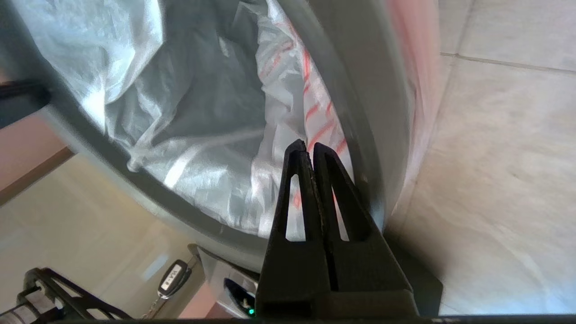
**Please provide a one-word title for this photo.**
Bin

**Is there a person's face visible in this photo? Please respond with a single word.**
No

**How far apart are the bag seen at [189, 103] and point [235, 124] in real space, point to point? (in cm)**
4.0

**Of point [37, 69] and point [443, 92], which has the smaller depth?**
point [37, 69]

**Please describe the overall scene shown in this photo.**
A black gripper is positioned over a grey container lined with translucent plastic, part of which bears red markings. Light-coloured tiles are visible on the right, while a key-like object and some dark, wiry items appear at the lower left.

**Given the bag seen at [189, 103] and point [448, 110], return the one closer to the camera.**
bag seen at [189, 103]

